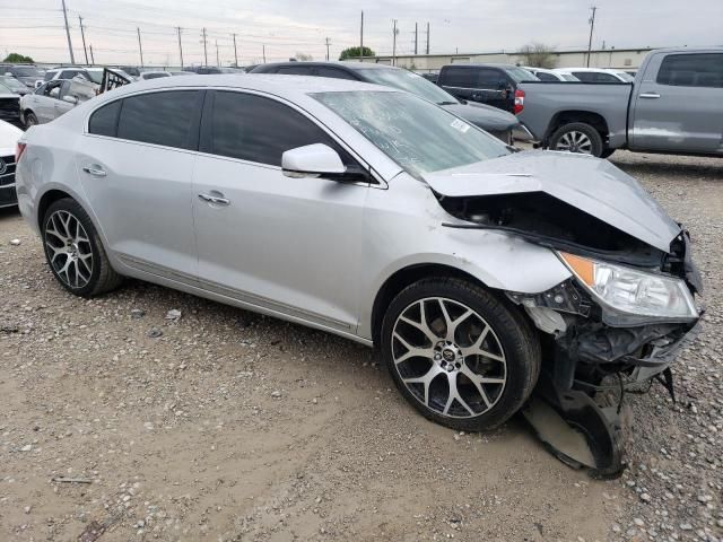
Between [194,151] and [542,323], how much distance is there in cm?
232

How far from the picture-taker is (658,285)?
8.20 ft

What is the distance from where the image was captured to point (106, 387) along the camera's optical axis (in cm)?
332

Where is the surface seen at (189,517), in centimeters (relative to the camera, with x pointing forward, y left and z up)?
(239, 71, -102)

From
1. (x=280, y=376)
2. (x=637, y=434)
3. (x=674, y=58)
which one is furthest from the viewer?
(x=674, y=58)

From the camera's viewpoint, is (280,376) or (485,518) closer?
(485,518)

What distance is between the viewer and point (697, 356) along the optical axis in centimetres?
361

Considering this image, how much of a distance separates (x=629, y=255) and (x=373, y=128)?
1.49m

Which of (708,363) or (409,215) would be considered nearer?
(409,215)

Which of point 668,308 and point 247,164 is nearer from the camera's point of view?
point 668,308

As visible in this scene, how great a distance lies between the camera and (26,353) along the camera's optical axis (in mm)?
3697

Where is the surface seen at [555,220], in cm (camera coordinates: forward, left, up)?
(298, -100, 26)

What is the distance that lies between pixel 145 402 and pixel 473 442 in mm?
1778

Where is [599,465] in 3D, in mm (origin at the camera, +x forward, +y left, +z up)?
(2604, -1069, -876)

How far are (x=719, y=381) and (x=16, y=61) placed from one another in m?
74.4

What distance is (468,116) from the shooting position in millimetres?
8242

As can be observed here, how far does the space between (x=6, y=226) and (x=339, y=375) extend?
5.24 m

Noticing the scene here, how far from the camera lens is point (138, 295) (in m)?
4.59

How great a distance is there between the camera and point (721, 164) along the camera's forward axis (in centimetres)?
1102

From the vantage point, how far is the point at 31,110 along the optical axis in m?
14.0

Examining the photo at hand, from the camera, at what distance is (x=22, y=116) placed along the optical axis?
45.4ft

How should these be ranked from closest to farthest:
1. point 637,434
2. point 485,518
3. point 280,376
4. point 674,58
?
point 485,518 → point 637,434 → point 280,376 → point 674,58

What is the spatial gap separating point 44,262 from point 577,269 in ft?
15.8
